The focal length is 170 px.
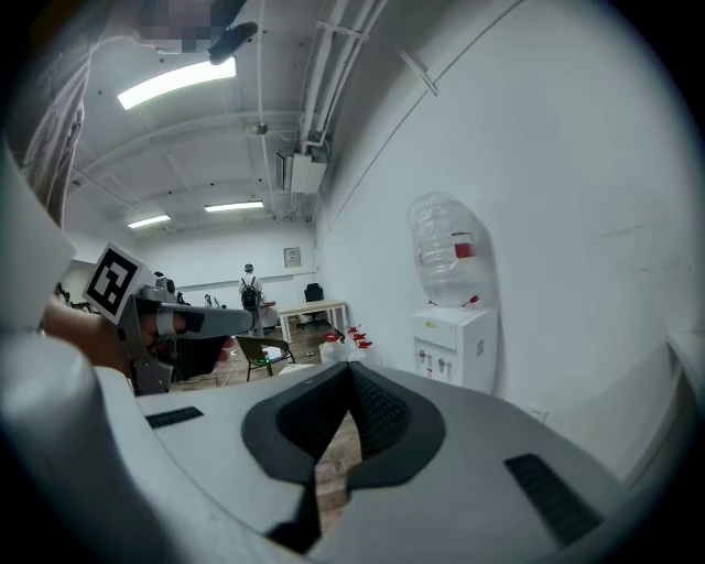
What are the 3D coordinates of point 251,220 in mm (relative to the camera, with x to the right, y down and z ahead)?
(-2851, -1600, 4105)

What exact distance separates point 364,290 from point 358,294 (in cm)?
19.9

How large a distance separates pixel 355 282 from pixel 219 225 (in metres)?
4.321

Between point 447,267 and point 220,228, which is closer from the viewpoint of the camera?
point 447,267

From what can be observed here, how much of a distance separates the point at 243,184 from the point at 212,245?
200.4cm

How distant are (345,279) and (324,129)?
2034 millimetres

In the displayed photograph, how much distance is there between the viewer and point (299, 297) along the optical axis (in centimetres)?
460.4

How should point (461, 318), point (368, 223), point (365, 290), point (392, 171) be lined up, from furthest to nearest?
point (365, 290) → point (368, 223) → point (392, 171) → point (461, 318)

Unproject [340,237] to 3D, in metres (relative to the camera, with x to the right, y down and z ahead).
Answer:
(-0.198, -0.642, 2.582)

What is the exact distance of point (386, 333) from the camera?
1569 millimetres

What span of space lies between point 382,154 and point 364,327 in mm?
1910

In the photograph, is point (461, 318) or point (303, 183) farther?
point (303, 183)

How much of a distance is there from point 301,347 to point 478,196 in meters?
3.141

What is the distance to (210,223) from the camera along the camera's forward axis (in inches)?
143.08

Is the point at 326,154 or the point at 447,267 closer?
the point at 447,267

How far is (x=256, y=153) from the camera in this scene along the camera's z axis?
229.8cm

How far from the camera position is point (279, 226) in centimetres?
440.0

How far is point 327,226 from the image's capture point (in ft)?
10.695

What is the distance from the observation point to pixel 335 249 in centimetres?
290.2

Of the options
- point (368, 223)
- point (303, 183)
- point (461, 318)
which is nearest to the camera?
point (461, 318)

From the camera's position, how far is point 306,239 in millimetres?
4697

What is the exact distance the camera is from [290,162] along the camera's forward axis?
215.1 centimetres

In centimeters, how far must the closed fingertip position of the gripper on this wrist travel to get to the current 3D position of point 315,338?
339.7

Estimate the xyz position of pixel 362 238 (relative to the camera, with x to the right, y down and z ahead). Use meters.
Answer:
(0.107, -0.446, 1.845)

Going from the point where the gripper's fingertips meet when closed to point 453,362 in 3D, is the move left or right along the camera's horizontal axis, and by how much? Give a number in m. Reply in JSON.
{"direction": "right", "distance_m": 0.397}

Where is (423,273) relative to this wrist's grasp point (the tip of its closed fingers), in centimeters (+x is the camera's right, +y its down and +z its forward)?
(32.1, -7.2, 60.4)

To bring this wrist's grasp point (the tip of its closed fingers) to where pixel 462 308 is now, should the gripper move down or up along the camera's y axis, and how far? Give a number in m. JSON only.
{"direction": "down", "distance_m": 0.076}
